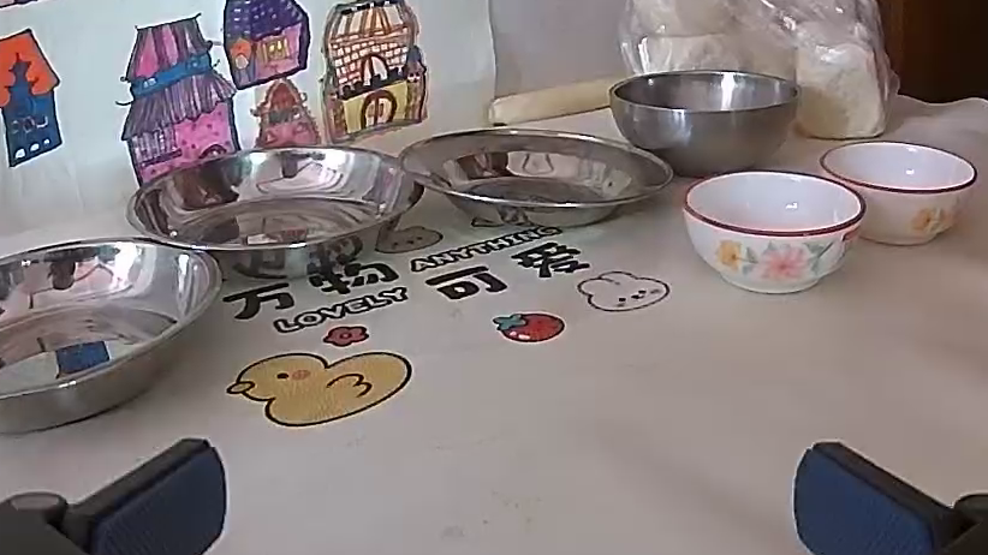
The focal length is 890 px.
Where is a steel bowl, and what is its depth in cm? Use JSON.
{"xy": [709, 123], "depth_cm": 52.7}
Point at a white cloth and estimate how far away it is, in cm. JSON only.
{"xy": [561, 513], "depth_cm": 26.6}
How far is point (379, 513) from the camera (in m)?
0.271
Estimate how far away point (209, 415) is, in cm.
32.6
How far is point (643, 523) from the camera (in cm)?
25.9
